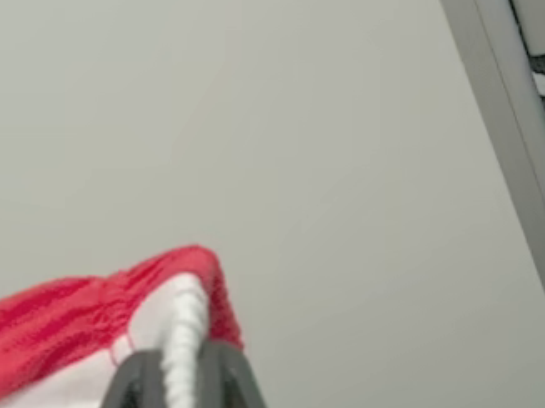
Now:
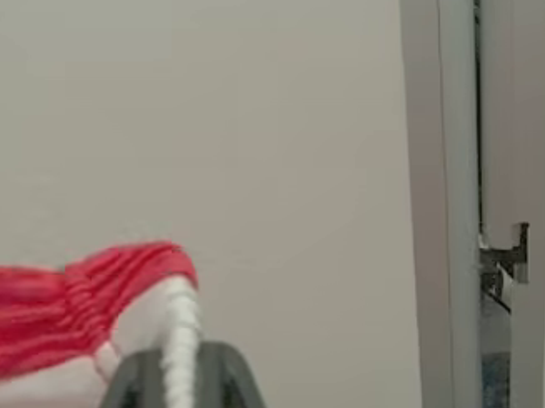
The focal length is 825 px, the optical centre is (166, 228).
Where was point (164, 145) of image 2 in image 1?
[226, 65]
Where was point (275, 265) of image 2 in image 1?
[353, 138]
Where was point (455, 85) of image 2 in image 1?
out of view
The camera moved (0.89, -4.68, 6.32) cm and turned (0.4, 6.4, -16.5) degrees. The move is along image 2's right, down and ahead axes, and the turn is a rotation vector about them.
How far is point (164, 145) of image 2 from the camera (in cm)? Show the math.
In image 1: (226, 65)
Lens distortion: small
Corrected for the turn = (226, 65) rotated by (-0.4, -6.4, 16.5) degrees = (178, 82)
Disparity in y = 82 - 145 = -63 px
Pixels from centre = 82 - 228 = -146 px
Depth = (focal length * move down - pixels from centre * move ahead) / disparity = (825 * (-4.68) - (-146) * 6.32) / (-63) = (-3861 - (-922.72)) / (-63) = -2938.28 / (-63) = 46.6 cm
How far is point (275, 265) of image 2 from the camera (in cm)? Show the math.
In image 1: (353, 138)
Lens distortion: small
Corrected for the turn = (353, 138) rotated by (-0.4, -6.4, 16.5) degrees = (276, 188)
Disparity in y = 188 - 265 = -77 px
Pixels from centre = 188 - 228 = -40 px
Depth = (focal length * move down - pixels from centre * move ahead) / disparity = (825 * (-4.68) - (-40) * 6.32) / (-77) = (-3861 - (-252.8)) / (-77) = -3608.2 / (-77) = 46.9 cm
